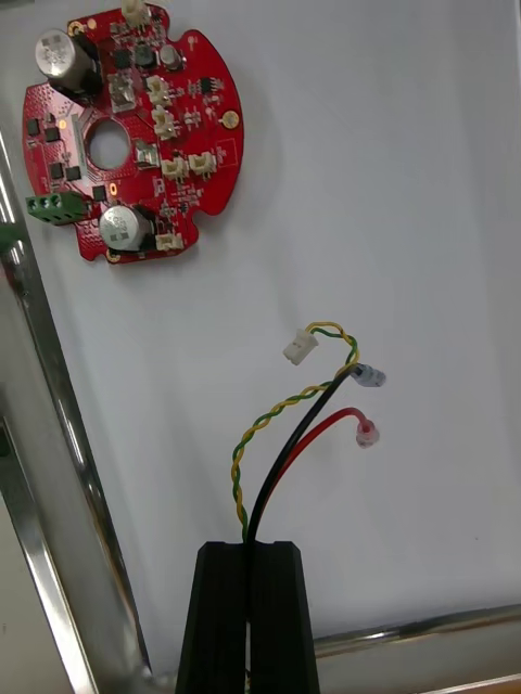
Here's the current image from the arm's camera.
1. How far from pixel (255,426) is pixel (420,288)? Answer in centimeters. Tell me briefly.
Straight line: 9.3 cm.
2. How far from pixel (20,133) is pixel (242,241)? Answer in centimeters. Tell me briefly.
Straight line: 10.0 cm.
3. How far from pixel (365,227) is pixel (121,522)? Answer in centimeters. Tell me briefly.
Straight line: 17.1 cm.
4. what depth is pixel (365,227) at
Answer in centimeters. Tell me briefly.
The camera is 17.8 cm from pixel (365,227).
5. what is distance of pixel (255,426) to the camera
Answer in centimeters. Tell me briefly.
The camera is 18.9 cm from pixel (255,426).
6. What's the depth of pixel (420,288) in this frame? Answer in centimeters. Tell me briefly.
The camera is 18.2 cm from pixel (420,288).
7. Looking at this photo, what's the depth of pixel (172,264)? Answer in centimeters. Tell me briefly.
The camera is 18.0 cm from pixel (172,264).
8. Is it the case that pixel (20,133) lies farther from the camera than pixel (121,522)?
No
